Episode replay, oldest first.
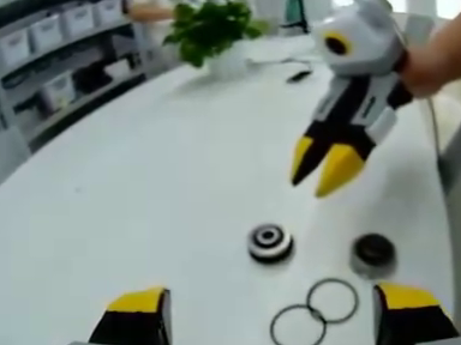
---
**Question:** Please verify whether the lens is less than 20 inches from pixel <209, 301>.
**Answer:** Yep.

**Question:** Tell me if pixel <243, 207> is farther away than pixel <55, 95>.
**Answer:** Nope.

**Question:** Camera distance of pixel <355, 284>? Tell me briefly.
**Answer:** The camera is 7.3 inches from pixel <355, 284>.

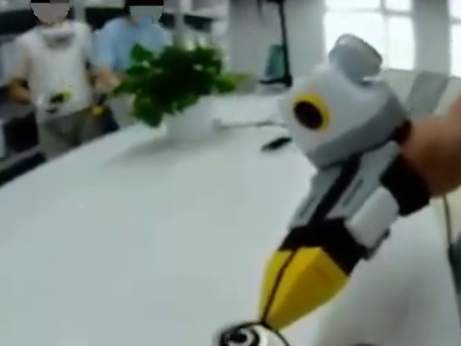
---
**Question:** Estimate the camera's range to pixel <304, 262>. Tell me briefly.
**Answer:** Estimated at 6.0 inches.

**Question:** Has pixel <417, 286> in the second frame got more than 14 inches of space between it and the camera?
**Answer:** Nope.

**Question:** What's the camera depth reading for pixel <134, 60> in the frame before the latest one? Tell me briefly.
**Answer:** Maybe 96.8 inches.

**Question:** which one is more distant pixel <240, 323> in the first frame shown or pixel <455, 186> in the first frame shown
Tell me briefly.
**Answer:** The more distant is pixel <455, 186> in the first frame shown.

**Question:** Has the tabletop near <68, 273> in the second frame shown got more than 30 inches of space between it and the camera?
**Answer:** Nope.

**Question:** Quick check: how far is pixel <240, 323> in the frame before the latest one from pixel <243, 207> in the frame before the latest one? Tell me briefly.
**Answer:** ~5.6 inches

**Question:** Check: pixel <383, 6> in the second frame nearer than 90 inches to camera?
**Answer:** Nope.

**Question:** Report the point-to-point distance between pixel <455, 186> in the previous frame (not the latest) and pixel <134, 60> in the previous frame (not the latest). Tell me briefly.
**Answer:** Around 113.5 inches.

